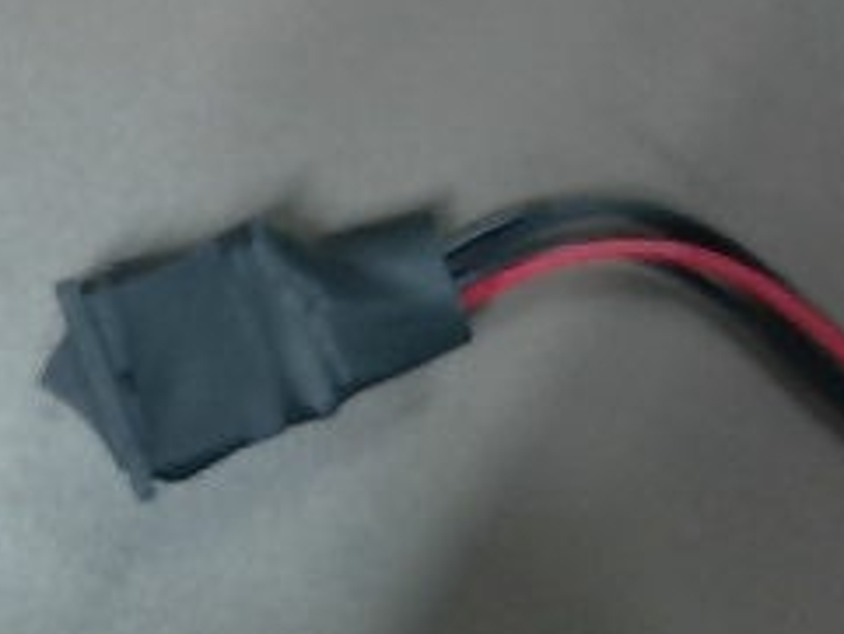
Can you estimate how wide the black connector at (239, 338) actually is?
18 mm
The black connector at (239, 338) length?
37 mm
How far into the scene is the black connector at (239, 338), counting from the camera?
147 mm
